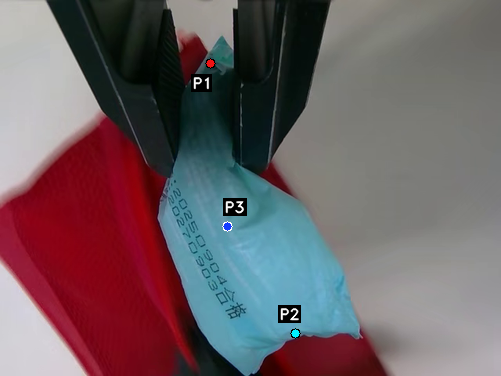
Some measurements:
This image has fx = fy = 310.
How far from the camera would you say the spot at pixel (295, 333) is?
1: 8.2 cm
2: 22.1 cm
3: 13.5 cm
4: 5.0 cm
1
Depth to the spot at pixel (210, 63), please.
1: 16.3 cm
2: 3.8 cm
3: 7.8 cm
3
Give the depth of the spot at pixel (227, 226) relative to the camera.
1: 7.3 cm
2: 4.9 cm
1
